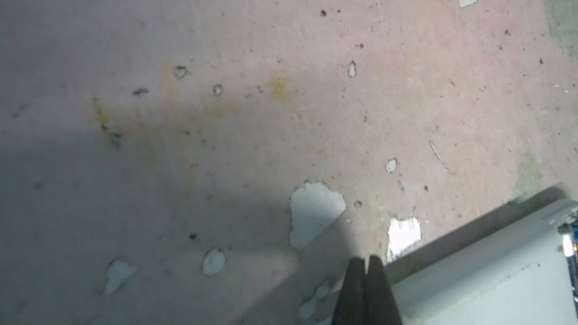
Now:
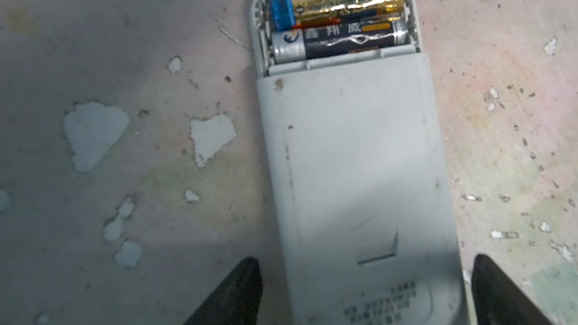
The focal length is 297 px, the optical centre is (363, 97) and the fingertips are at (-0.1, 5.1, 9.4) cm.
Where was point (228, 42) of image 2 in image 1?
[433, 156]
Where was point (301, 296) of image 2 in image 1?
out of view
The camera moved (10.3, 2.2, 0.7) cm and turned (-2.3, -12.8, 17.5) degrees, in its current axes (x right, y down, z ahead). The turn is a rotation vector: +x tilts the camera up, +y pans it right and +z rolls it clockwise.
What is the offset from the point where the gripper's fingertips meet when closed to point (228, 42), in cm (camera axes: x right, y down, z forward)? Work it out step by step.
Same point in image 1: (433, 156)
Lens distortion: small
Corrected for the turn = (433, 156) rotated by (2.3, 12.8, -17.5) degrees = (521, 112)
Disparity in x = 521 − 228 = 293 px
Pixels from centre = 521 − 363 = 158 px
Depth = (focal length × move right − pixels from centre × move ahead) / disparity = (297 × 10.3 − 158 × 0.7) / 293 = (3059.1 − 110.6) / 293 = 2948.5 / 293 = 10.1 cm
Right of the camera ≈ -4.6 cm
Down from the camera ≈ -1.7 cm
From the fingertips = (right, down, depth) − fingertips = (-4.6, -1.7, 10.1) − (-0.1, 5.1, 9.4) = (-4.5, -6.8, 0.7) cm
If I closed now, would that point be between the fingertips? no
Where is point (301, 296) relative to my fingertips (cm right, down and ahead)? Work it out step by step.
Same point in image 1: out of view, so can't triangulate
Depth by eye ≈ 8.5 cm
Right of the camera ≈ -1.7 cm
Down from the camera ≈ 5.3 cm
From the fingertips = (right, down, depth) − fingertips = (-1.7, 5.3, 8.5) − (-0.1, 5.1, 9.4) = (-1.6, 0.2, -0.9) cm
If I closed now, would that point be between the fingertips? yes
